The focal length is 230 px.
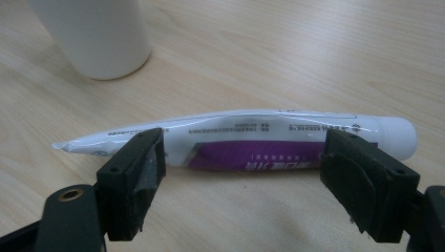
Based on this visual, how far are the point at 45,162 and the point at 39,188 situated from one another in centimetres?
1.9

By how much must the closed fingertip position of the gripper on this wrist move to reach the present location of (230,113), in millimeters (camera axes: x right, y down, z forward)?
(-4, -13, 18)

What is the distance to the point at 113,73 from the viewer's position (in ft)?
0.63

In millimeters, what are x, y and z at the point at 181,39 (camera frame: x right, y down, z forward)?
(-41, -88, 231)

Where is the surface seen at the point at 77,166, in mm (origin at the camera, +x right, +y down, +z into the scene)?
(-97, 27, 151)

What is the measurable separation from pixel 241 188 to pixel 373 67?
163 mm

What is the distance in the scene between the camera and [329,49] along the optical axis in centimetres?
21.6

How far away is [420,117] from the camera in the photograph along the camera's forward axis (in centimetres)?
16.8

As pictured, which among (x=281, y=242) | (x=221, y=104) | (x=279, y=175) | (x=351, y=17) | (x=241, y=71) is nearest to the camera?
(x=281, y=242)

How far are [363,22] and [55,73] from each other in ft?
1.02

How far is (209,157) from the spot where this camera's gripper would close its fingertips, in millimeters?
26

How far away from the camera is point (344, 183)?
81 mm

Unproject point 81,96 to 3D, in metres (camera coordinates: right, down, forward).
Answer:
(-0.117, -0.025, 0.189)

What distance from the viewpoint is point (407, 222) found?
0.211 ft

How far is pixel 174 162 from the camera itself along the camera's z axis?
130 millimetres

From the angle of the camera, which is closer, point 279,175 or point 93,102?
point 279,175

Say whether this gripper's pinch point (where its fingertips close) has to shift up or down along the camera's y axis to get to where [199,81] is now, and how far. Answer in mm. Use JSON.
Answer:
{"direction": "up", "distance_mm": 44}

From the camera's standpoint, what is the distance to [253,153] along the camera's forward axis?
131mm

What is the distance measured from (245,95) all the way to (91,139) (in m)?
0.11

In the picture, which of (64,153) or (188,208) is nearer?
(188,208)

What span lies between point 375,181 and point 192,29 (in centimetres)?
22.5

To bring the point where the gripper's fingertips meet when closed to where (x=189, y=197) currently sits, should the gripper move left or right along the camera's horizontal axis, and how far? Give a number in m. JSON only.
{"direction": "left", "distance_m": 0.028}

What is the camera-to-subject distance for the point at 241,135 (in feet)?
0.42

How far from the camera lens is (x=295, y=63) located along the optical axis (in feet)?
0.68

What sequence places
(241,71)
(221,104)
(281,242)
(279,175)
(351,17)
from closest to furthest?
(281,242)
(279,175)
(221,104)
(241,71)
(351,17)

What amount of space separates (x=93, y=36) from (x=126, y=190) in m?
0.15

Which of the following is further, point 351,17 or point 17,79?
point 351,17
